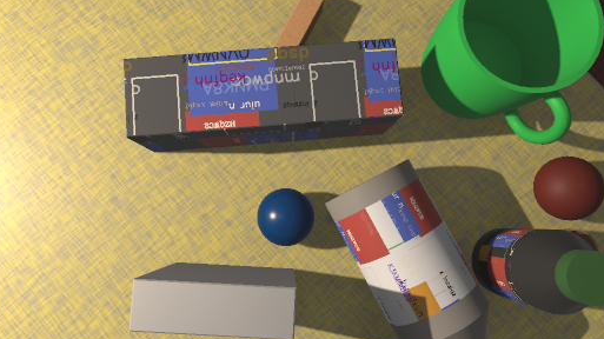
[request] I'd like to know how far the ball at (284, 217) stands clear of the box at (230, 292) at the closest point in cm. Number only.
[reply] 2
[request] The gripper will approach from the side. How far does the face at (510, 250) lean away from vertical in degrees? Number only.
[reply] 0
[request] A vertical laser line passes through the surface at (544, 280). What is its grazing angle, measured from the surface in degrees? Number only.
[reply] 28
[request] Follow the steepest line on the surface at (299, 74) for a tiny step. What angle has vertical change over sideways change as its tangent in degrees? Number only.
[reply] 0
